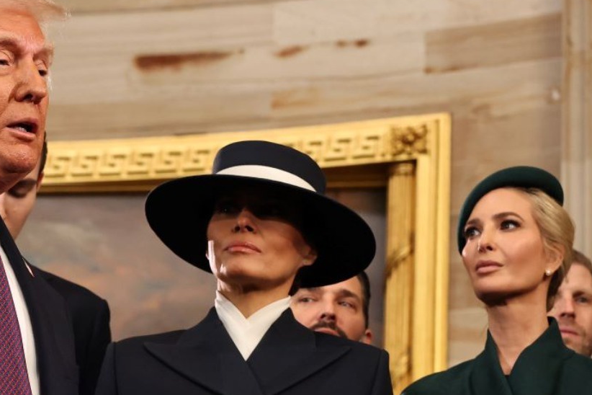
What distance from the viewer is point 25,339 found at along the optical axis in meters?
2.64

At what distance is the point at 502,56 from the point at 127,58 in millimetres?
1915

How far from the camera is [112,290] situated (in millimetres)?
6812

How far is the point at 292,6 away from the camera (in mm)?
7074

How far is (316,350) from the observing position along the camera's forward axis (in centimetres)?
308

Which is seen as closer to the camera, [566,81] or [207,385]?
[207,385]

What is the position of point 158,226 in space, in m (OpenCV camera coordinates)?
(-0.34, 0.07, 3.50)

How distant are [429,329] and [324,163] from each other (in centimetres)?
95

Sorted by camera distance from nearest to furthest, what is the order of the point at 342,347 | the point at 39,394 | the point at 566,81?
1. the point at 39,394
2. the point at 342,347
3. the point at 566,81

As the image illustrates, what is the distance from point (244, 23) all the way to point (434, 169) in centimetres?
138

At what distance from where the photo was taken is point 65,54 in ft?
23.9

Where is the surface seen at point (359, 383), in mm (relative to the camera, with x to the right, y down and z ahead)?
(138, 403, 3040)

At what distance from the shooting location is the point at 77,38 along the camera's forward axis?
23.9 ft

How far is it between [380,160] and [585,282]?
1901 millimetres

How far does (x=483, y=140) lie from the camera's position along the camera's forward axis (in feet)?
21.2

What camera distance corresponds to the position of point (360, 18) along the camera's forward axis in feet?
22.7

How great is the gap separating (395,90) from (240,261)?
3.68 m

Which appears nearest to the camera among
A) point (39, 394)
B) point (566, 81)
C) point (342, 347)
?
point (39, 394)

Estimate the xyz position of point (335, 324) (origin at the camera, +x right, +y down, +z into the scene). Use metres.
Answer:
(0.14, 0.44, 4.90)

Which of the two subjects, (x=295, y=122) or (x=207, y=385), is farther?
(x=295, y=122)

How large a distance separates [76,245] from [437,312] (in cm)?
189

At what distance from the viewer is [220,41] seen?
7117 millimetres
